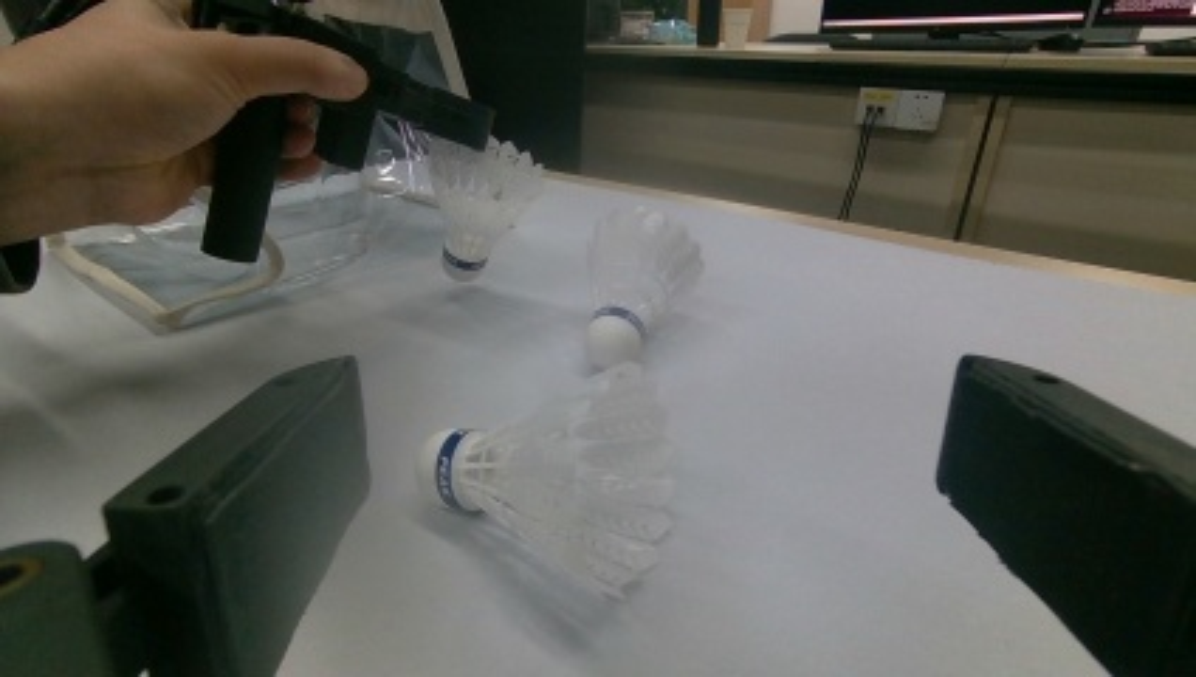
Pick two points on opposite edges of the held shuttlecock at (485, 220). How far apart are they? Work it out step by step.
Actual size ≈ 6.5 cm
Endpoints: (485, 148), (485, 263)
Size in pixels = 263 − 148 = 115 px
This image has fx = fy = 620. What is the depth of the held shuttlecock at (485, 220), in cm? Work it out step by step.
Depth = focal length × actual size / size in pixels = 620 × 6.5 / 115 = 35.0 cm
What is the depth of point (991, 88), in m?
1.245
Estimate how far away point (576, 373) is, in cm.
28.1
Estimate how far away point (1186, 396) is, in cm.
25.9
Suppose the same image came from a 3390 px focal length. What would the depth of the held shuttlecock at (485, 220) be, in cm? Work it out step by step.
Depth = focal length × actual size / size in pixels = 3390 × 6.5 / 115 = 191.6 cm
